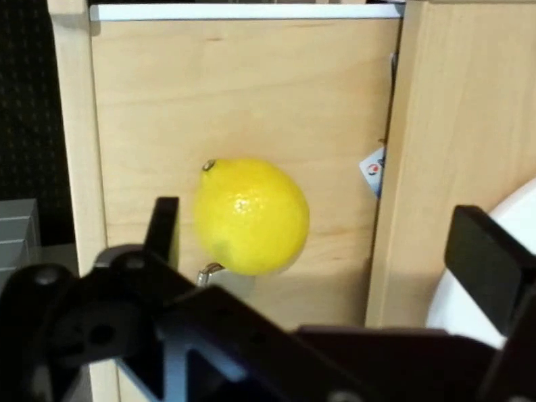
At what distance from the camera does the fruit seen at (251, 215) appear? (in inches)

11.5 inches

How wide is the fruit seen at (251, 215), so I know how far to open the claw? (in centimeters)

7.3 centimeters

